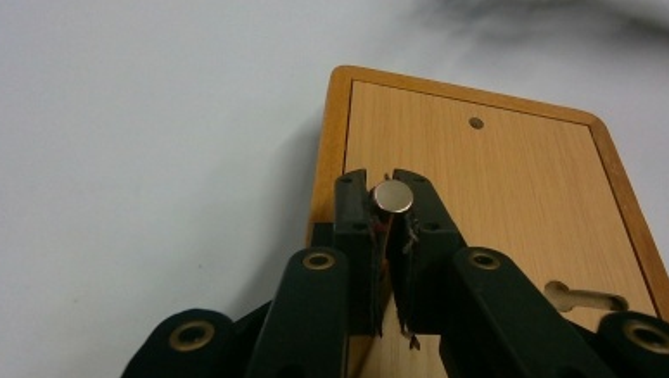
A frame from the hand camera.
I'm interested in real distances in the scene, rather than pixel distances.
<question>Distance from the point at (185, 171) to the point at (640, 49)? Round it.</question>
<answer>roughly 29 cm</answer>
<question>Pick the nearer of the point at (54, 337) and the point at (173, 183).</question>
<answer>The point at (54, 337) is in front.</answer>
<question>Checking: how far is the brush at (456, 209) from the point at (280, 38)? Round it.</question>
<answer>I can't tell, because I don't see any brush.</answer>
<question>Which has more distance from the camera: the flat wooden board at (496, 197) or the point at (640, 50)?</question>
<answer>The point at (640, 50) is the more distant one.</answer>
